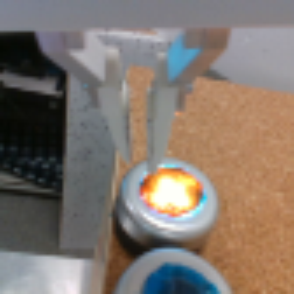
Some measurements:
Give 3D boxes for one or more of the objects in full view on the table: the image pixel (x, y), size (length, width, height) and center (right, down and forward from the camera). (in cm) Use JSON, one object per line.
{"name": "round silver tin", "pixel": [134, 211], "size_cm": [6.6, 6.5, 3.8], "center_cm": [1.4, 4.4, 25.5]}

